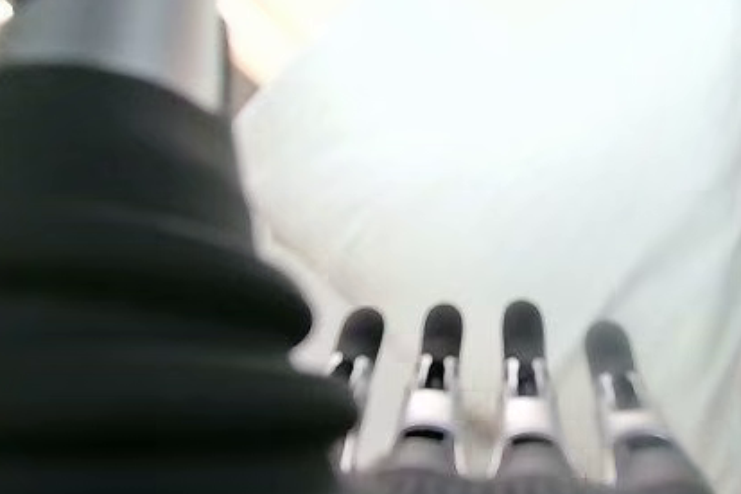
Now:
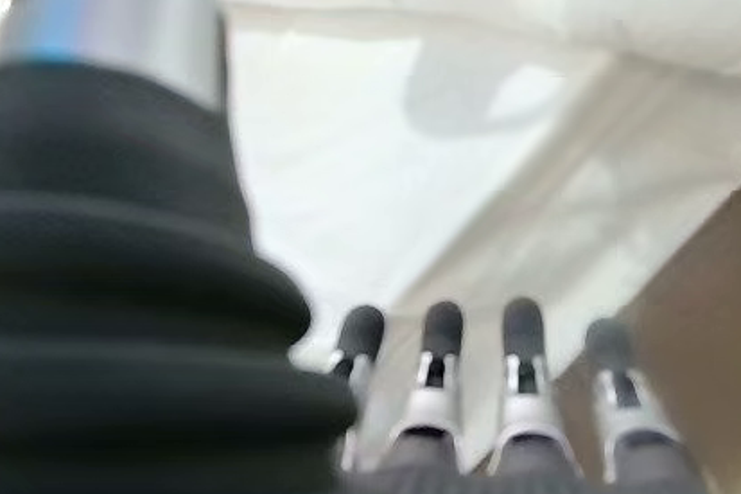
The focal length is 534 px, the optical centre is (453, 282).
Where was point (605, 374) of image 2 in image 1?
on the gripper
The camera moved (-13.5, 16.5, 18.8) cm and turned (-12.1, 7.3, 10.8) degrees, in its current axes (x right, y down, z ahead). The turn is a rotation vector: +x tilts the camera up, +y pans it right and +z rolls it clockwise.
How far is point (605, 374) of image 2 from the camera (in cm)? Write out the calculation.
Match in image 1: it moves with the camera, so can't triangulate
Depth by eye ≈ 14.1 cm
